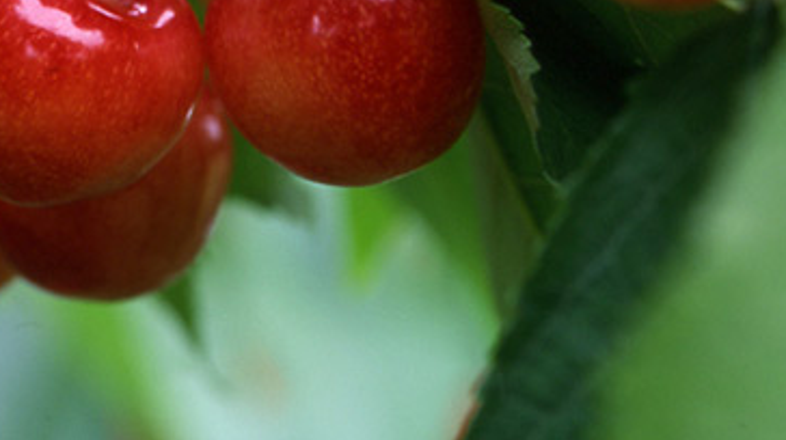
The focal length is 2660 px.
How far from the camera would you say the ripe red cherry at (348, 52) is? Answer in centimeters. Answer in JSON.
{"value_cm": 22.0}
